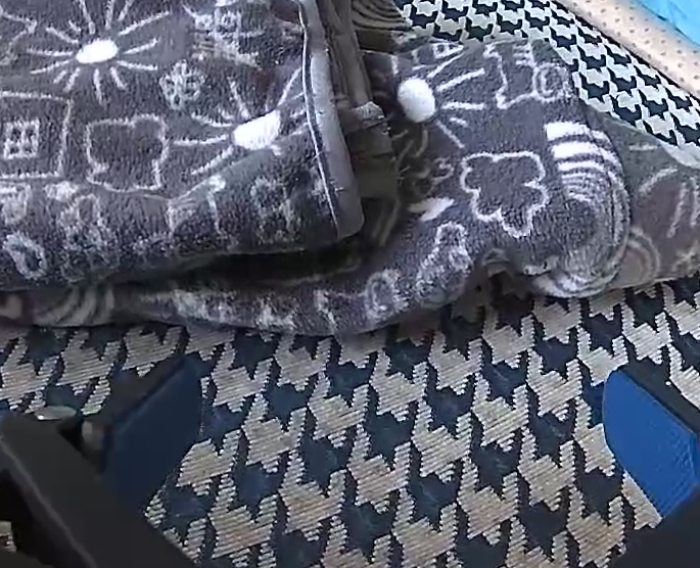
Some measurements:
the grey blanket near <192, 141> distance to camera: 24.6 cm.
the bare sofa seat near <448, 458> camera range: 22.8 cm.
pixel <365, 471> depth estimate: 22.5 cm.
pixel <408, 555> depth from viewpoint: 20.6 cm.
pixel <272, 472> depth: 22.1 cm.
